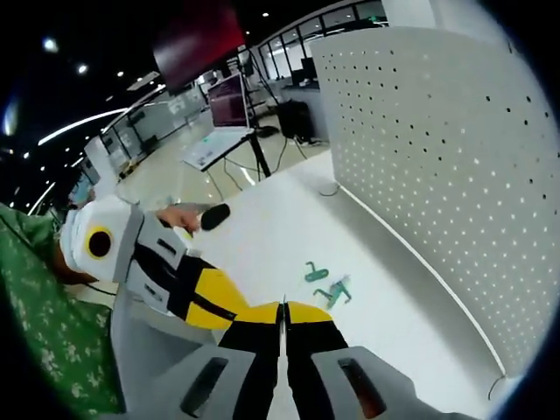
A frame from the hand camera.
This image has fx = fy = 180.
Query: Distance of the surface at x=409, y=320 from camera < 400 millimeters? (yes/no)
Result: yes
Query: Tell me the distance from the viewpoint to the counter @ x=289, y=236. Roughly is fine.
Result: 413 millimeters
Query: i need the depth for the surface at x=195, y=120
Roughly is fine.
Result: 5008 millimeters
Query: how far between the counter @ x=289, y=236 and the surface at x=175, y=236
Roughly is fine.
Result: 299 millimeters
Query: What's the length of the vector from the surface at x=283, y=212 to the surface at x=195, y=120? Roughly is fine.
Result: 6243 millimeters
Query: Tell me the distance from the viewpoint to the surface at x=241, y=61. Roughly is fine.
Result: 2117 millimeters
Query: How far off is the surface at x=376, y=135 from the surface at x=267, y=215? Roughly is fine.
Result: 324 millimeters
Query: Which of these is closer to the viewer: the surface at x=175, y=236 or the surface at x=267, y=215?
Result: the surface at x=175, y=236
